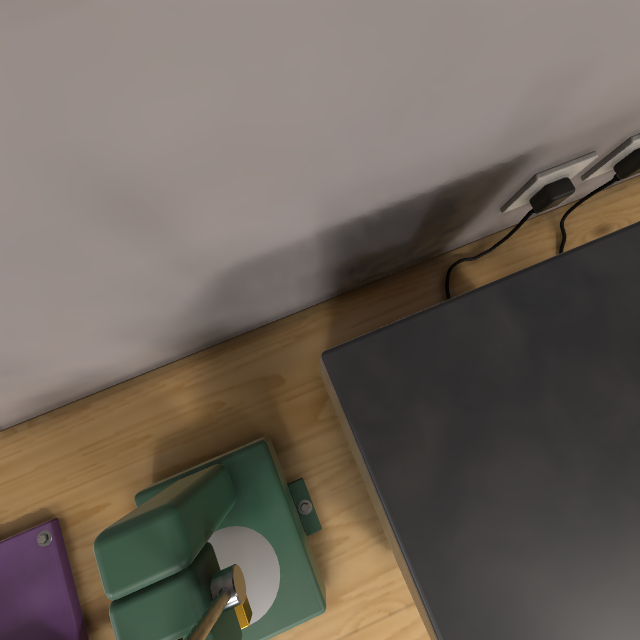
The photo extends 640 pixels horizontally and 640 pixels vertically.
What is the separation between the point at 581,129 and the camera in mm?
343

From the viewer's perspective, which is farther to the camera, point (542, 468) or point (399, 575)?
point (399, 575)

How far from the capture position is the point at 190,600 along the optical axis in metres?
0.30

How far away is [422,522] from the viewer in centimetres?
21.8

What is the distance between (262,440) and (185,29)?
47.8cm

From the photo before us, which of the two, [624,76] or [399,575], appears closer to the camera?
[624,76]

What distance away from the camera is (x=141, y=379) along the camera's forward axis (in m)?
0.57

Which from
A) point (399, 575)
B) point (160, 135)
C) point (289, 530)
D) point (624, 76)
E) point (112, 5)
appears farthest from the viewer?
point (399, 575)

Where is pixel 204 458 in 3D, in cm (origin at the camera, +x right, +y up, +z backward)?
(-18.2, -21.8, -55.1)

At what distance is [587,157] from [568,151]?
5.0 centimetres

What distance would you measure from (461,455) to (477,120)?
23.4cm

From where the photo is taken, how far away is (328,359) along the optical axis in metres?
0.24

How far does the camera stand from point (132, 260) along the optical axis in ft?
0.81

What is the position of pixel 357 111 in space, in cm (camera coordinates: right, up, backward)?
(2.1, 11.6, -19.5)

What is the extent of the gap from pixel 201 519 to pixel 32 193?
0.33 metres

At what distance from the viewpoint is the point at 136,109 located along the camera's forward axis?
14.3 centimetres

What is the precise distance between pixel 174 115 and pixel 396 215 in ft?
0.84

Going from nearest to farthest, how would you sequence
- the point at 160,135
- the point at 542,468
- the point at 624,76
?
the point at 160,135, the point at 542,468, the point at 624,76

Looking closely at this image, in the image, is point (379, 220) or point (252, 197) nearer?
point (252, 197)

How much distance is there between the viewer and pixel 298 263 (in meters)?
0.38

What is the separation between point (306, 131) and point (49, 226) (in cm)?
14.6

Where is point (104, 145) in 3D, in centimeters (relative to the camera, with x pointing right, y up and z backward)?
(-9.4, 7.6, -15.2)

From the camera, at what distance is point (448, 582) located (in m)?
0.21
